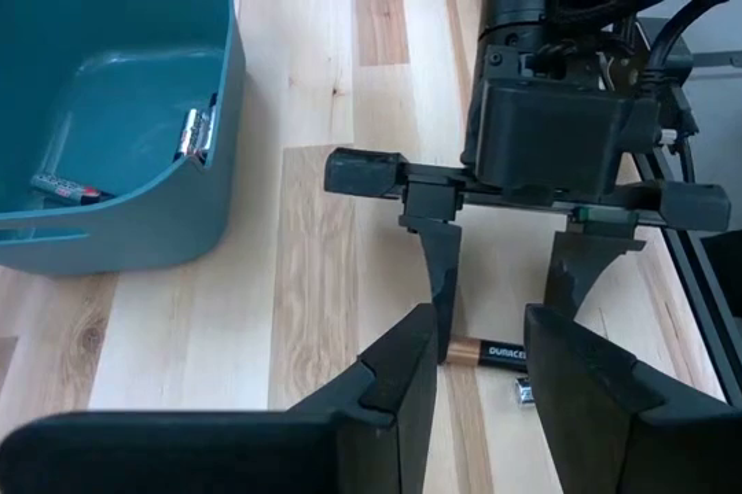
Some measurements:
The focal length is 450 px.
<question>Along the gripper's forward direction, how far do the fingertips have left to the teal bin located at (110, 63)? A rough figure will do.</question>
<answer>approximately 25 cm</answer>
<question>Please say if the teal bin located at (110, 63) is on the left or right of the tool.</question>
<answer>left</answer>
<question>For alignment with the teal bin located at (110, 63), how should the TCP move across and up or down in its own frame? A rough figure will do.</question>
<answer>left: 25 cm / up: 7 cm</answer>
